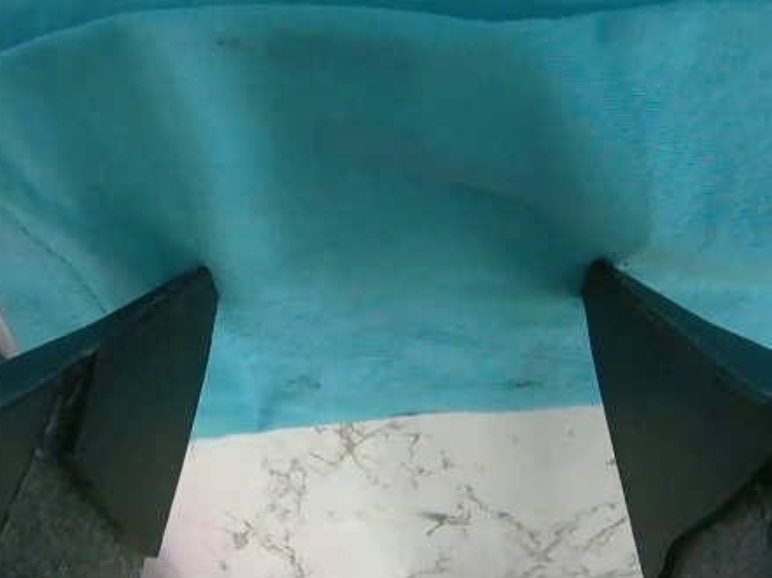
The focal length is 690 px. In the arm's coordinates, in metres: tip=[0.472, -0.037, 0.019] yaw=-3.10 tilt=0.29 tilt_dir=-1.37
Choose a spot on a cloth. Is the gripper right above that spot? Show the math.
Cloth: at (394, 162)
Where the gripper would land: (396, 284)
Error right in the picture ≈ 0.000 m
Error up in the picture ≈ 0.031 m
Picture right, in the arm's axes = (cos(yaw), sin(yaw)) = (cos(-3.10), sin(-3.10)) = (-0.999, -0.042)
Picture up, in the arm's axes = (-sin(yaw), cos(yaw)) = (0.042, -0.999)
Move = error right · picture right + error up · picture up = 0.000 · (-0.999, -0.042) + 0.031 · (0.042, -0.999) = (0.001, -0.031) m
New position = tip + move = (0.472, -0.037) + (0.001, -0.031) = (0.473, -0.068) m
Length of the move = √(0.001² + (-0.031)²) = 0.031 m
Lined up (within 0.02 m)? 0.031 ≥ 0.02, so no
